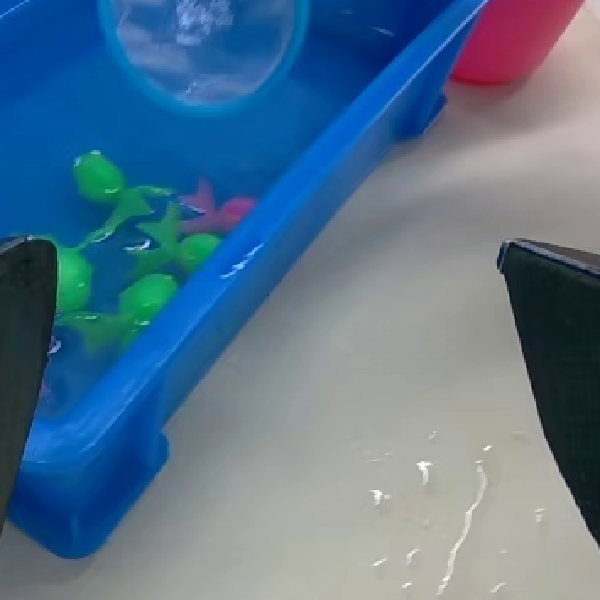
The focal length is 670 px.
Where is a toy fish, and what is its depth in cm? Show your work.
Location: (98, 178)
Endpoints: (86, 154), (124, 222)
Size in pixels = sqrt((124 - 86)^2 + (222 - 154)^2) = 78 px
Real size ≈ 2.8 cm
Depth = focal length * real size / size in pixels = 670 * 2.8 / 78 = 24.1 cm
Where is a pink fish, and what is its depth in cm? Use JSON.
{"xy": [215, 220], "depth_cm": 25.0}
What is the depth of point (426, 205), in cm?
29.7
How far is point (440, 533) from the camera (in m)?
0.206
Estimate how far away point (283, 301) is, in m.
0.248
